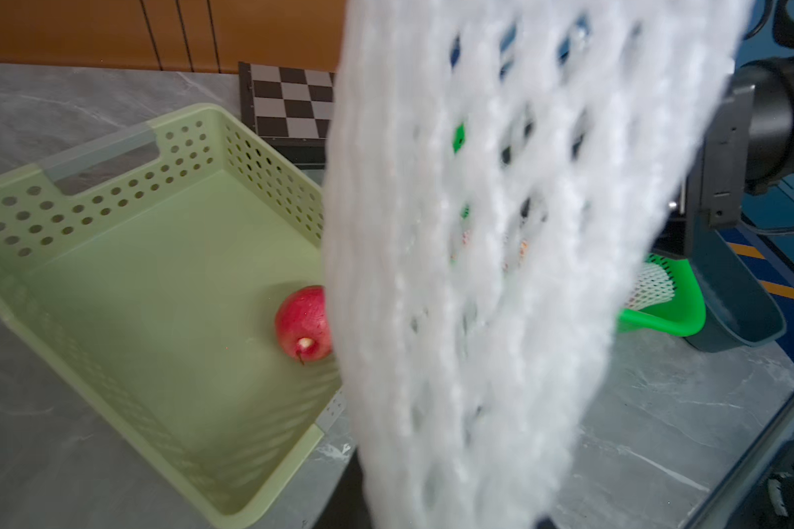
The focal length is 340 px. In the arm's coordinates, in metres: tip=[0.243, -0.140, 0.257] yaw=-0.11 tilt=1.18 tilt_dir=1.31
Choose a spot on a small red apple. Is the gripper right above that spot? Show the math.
Small red apple: pixel (303, 331)
Where the gripper would land: (336, 488)
Error right in the picture ~ -0.051 m
Error up in the picture ~ 0.096 m
Picture right, in the arm's axes = (cos(yaw), sin(yaw)) = (cos(-0.11), sin(-0.11)) = (0.994, -0.110)
Picture up, in the arm's axes = (-sin(yaw), cos(yaw)) = (0.110, 0.994)
Move = error right * picture right + error up * picture up = -0.051 * (0.994, -0.110) + 0.096 * (0.110, 0.994) = (-0.040, 0.101) m
Target = tip + move = (0.243, -0.140) + (-0.040, 0.101) = (0.203, -0.039) m
Length of the move = sqrt((-0.040)**2 + 0.101**2) = 0.109 m
Lined up (within 0.02 m)? 0.109 >= 0.02, so no
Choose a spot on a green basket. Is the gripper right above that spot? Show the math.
Green basket: pixel (140, 277)
Where the gripper would land: (336, 488)
Error right in the picture ~ -0.203 m
Error up in the picture ~ 0.145 m
Picture right, in the arm's axes = (cos(yaw), sin(yaw)) = (cos(-0.11), sin(-0.11)) = (0.994, -0.110)
Picture up, in the arm's axes = (-sin(yaw), cos(yaw)) = (0.110, 0.994)
Move = error right * picture right + error up * picture up = -0.203 * (0.994, -0.110) + 0.145 * (0.110, 0.994) = (-0.186, 0.166) m
Target = tip + move = (0.243, -0.140) + (-0.186, 0.166) = (0.057, 0.026) m
Length of the move = sqrt((-0.186)**2 + 0.166**2) = 0.249 m
Lined up (within 0.02 m)? 0.249 >= 0.02, so no
